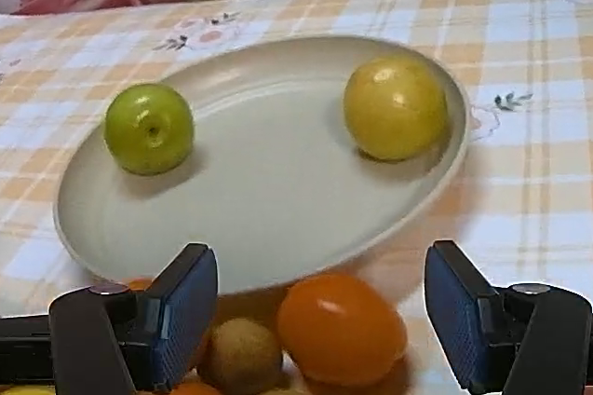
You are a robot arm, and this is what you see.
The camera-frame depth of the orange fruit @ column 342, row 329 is 21 cm.
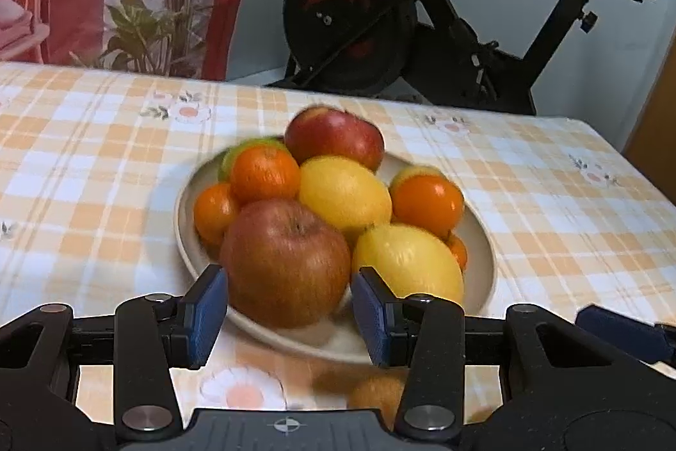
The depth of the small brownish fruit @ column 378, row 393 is 19 cm.
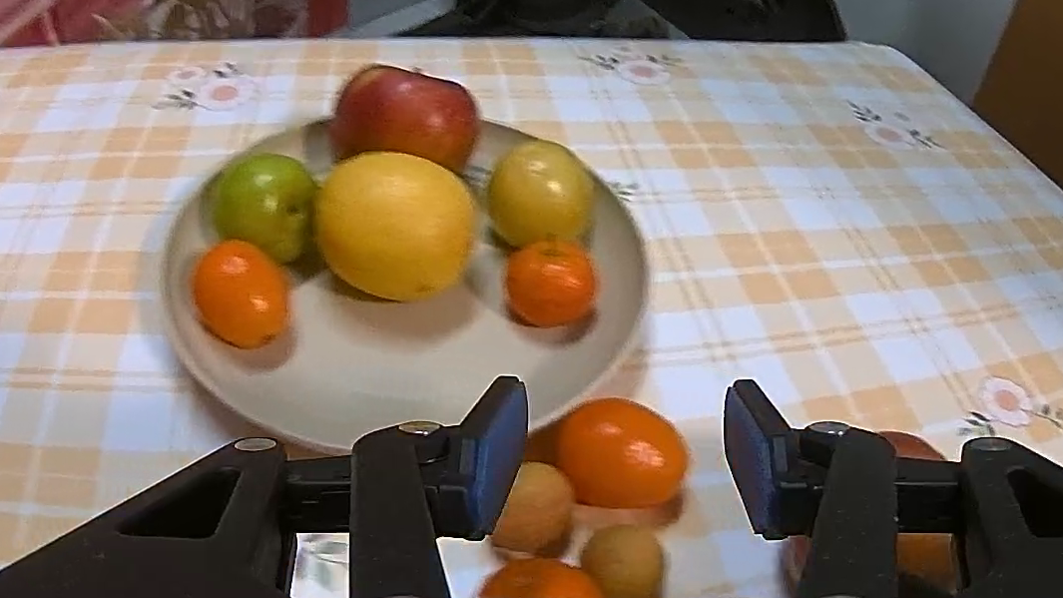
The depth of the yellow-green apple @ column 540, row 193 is 30 cm.
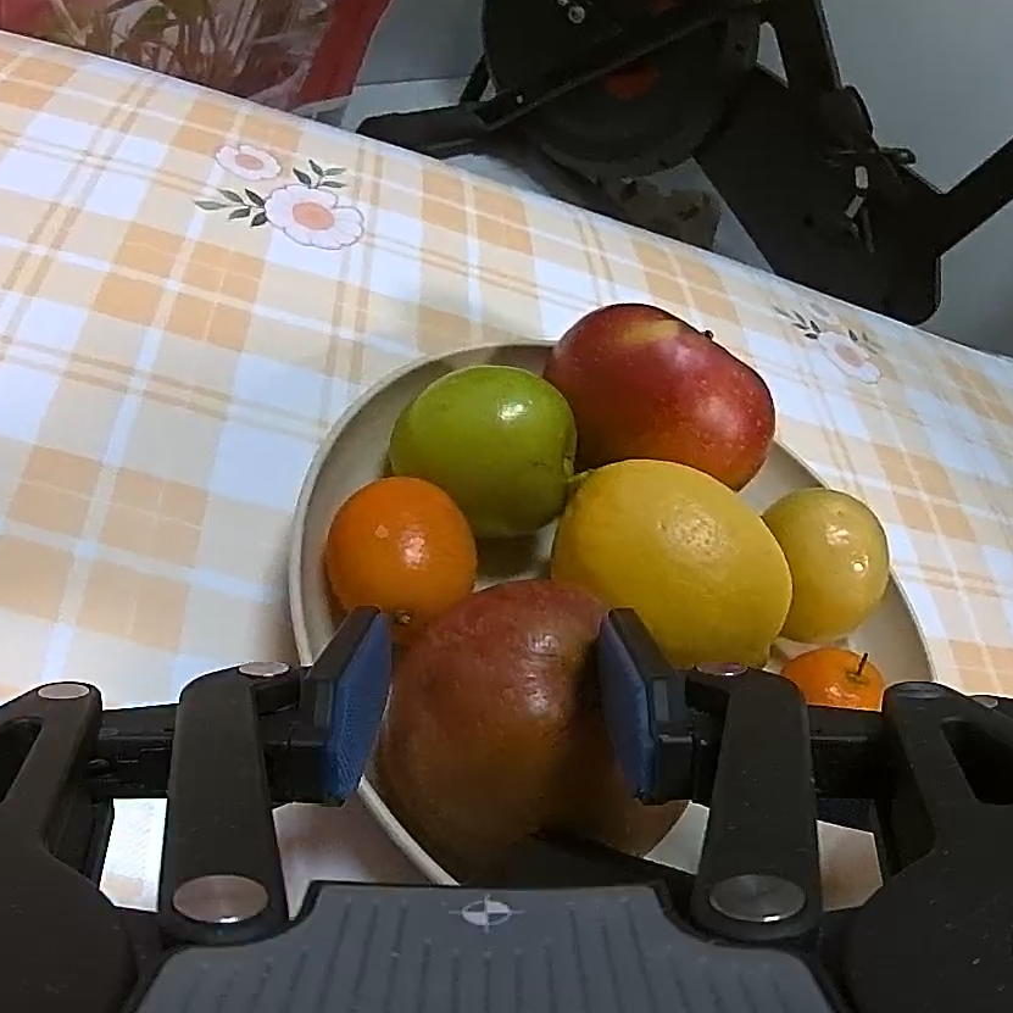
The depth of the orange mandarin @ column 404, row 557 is 20 cm.
